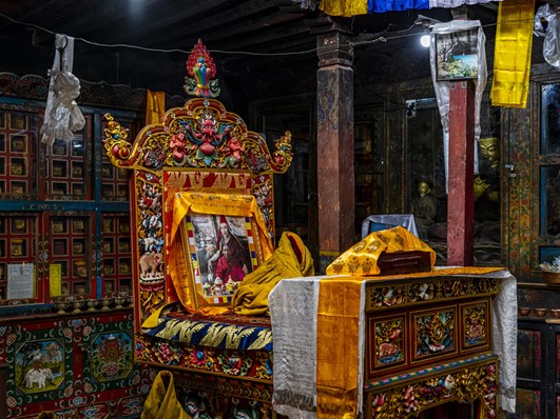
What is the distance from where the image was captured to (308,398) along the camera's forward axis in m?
4.10

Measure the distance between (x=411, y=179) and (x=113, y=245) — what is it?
10.3ft

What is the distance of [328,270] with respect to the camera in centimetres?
441

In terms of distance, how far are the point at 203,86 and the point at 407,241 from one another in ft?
6.40

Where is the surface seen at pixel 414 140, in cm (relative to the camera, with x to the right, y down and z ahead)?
(142, -73, 811)

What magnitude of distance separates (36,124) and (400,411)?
14.1ft

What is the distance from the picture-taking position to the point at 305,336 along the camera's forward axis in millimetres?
4112

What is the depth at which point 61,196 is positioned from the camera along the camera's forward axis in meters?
6.96

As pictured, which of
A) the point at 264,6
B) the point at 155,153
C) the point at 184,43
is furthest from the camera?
the point at 184,43

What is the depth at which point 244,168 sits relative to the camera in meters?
5.82

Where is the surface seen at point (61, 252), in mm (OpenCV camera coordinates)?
(-1986, 389, 7035)

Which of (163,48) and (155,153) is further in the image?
(163,48)

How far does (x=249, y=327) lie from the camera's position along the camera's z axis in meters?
4.60

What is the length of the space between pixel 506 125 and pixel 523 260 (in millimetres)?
1303

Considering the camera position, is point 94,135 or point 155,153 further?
point 94,135

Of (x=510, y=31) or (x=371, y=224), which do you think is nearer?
(x=510, y=31)

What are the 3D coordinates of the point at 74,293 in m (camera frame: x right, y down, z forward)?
(-1.89, 0.77, 7.10)

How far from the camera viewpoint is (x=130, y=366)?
7.30m

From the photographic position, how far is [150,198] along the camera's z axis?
17.3ft

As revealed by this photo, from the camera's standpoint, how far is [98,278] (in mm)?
7232

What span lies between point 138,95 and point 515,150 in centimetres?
367

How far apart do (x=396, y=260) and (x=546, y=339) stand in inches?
98.2

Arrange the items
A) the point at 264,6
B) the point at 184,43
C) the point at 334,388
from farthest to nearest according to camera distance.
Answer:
the point at 184,43
the point at 264,6
the point at 334,388
